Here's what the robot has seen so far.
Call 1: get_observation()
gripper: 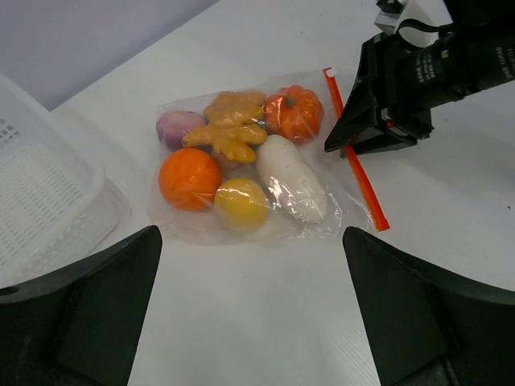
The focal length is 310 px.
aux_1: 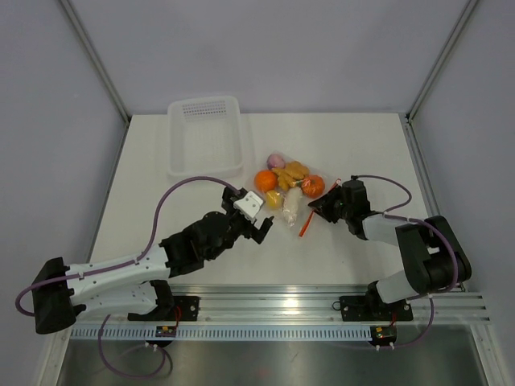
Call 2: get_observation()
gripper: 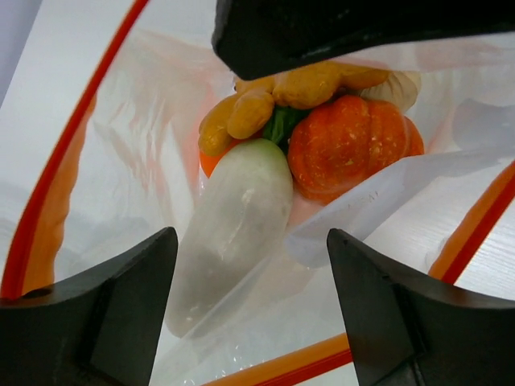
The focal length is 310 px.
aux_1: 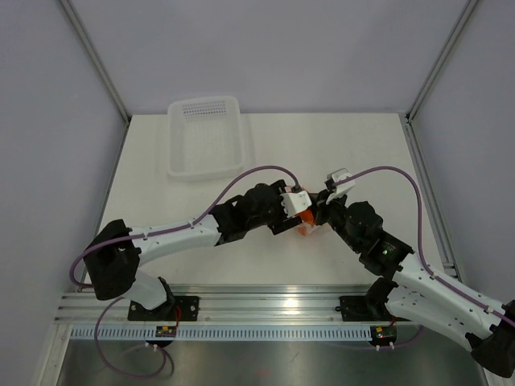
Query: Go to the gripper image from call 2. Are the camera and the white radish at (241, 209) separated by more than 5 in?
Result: yes
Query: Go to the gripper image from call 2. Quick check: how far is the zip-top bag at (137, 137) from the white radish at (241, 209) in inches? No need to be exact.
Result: 10 in
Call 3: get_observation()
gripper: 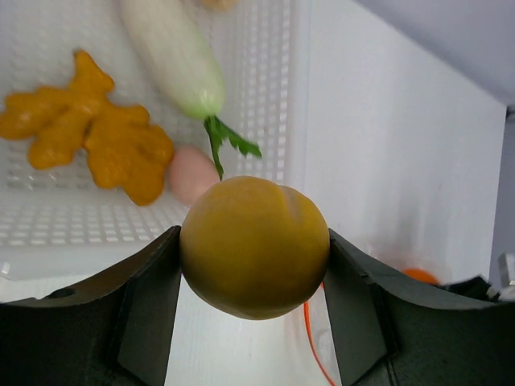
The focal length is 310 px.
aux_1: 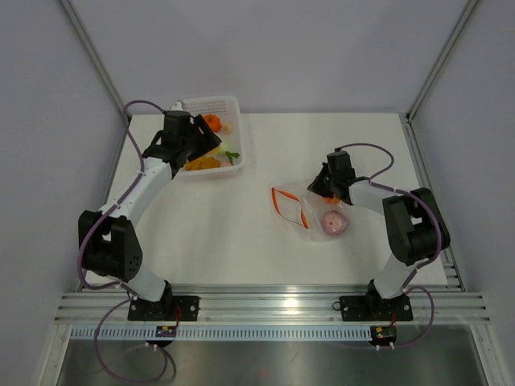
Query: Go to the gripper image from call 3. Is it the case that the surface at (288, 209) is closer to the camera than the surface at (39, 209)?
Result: yes
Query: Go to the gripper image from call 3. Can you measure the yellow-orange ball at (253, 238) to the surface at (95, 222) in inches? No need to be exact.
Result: 7 in
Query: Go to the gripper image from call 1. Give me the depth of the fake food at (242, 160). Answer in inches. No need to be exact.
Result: 14 in
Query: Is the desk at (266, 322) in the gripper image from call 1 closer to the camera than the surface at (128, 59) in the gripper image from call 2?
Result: yes
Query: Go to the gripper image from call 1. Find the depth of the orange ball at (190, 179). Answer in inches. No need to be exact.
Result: 14 in
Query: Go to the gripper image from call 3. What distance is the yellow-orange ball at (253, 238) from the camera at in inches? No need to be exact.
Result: 4 in
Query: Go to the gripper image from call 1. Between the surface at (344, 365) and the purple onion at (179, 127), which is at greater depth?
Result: the purple onion at (179, 127)
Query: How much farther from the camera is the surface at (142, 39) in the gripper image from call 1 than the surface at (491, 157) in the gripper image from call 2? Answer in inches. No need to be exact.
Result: 15 in
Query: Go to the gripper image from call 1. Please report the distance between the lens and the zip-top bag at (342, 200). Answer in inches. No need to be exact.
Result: 15 in
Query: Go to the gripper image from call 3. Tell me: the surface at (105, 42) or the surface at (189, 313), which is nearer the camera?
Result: the surface at (105, 42)
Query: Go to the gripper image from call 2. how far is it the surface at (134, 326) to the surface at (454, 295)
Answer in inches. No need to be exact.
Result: 3 in
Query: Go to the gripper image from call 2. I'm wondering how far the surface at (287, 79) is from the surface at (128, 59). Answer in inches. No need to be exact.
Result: 11 in
